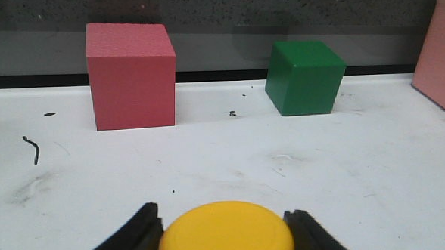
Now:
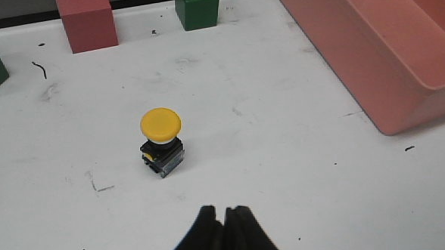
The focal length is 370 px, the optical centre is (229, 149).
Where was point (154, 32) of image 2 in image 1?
[232, 113]
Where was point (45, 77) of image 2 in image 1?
[36, 162]
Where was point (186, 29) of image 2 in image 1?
[284, 113]
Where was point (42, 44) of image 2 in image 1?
[50, 114]
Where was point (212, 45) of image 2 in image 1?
[329, 139]
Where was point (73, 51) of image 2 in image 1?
[98, 127]
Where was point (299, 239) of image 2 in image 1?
out of view
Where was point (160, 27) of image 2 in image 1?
[243, 108]
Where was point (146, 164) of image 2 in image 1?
out of view
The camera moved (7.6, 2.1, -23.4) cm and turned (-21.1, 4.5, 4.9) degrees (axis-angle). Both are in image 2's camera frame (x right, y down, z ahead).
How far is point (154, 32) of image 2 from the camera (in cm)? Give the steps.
Same point in image 1: (232, 113)
Lens distortion: small
Without the rotation = (232, 113) rotated by (21.1, -4.5, -4.9) degrees = (191, -36)
Shift in y = -36 - 32 = -68 px
Pixels from centre = -36 - 149 = -185 px
Depth = (focal length * move down - pixels from centre * move ahead) / shift = (370 * 2.1 - (-185) * (-23.4)) / (-68) = (777 - 4329) / (-68) = -3552 / (-68) = 52.2 cm
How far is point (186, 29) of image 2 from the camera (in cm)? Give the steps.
Same point in image 1: (284, 113)
Lens distortion: small
Without the rotation = (284, 113) rotated by (21.1, -4.5, -4.9) degrees = (249, -40)
Shift in y = -40 - 29 = -69 px
Pixels from centre = -40 - 149 = -189 px
Depth = (focal length * move down - pixels from centre * move ahead) / shift = (370 * 2.1 - (-189) * (-23.4)) / (-69) = (777 - 4422.6) / (-69) = -3645.6 / (-69) = 52.8 cm
